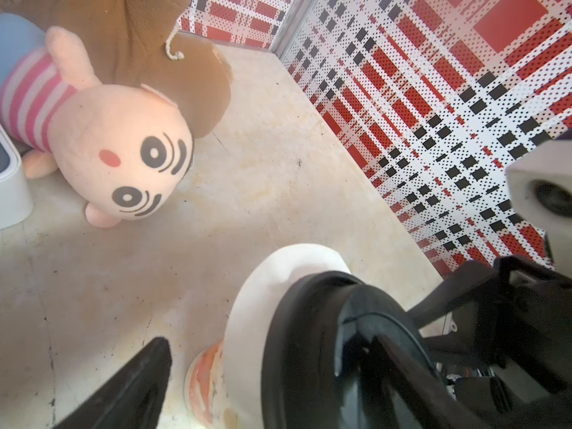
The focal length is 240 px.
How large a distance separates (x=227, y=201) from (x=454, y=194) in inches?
21.07

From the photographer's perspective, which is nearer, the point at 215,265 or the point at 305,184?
the point at 215,265

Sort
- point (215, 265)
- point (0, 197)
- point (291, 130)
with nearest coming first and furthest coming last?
point (0, 197), point (215, 265), point (291, 130)

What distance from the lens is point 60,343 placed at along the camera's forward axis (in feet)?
0.566

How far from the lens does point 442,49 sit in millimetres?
524

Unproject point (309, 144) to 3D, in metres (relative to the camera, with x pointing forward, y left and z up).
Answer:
(0.532, -0.049, 0.144)

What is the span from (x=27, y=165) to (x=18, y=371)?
15.6 centimetres

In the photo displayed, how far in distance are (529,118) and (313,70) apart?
48.1 cm

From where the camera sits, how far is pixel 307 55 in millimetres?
690

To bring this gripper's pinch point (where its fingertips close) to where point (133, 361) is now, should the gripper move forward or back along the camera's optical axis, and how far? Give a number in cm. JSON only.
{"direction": "back", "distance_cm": 1.9}

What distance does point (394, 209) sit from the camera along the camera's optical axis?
679 mm

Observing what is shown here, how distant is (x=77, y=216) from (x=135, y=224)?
0.050m

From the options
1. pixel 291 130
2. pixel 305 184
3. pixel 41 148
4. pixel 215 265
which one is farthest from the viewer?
pixel 291 130

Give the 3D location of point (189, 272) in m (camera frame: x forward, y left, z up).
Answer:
(0.254, 0.105, -0.059)

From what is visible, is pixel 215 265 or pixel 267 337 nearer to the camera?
pixel 267 337

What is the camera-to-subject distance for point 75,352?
17.5cm

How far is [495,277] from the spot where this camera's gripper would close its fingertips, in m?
0.139

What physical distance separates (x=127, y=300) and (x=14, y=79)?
0.598 ft

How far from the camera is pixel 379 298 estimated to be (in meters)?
0.105

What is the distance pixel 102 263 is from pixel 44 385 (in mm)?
88

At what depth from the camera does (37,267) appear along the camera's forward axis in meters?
0.183

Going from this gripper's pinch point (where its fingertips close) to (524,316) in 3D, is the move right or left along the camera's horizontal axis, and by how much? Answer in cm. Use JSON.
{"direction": "right", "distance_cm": 14.0}

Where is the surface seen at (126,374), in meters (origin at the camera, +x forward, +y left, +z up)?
(0.071, 0.049, -0.046)

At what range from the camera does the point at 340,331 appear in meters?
0.084

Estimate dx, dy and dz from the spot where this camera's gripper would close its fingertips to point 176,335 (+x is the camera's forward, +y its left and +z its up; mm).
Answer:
(125, 96, -57)

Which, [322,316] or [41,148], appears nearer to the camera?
[322,316]

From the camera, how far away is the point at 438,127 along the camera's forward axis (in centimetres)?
56.8
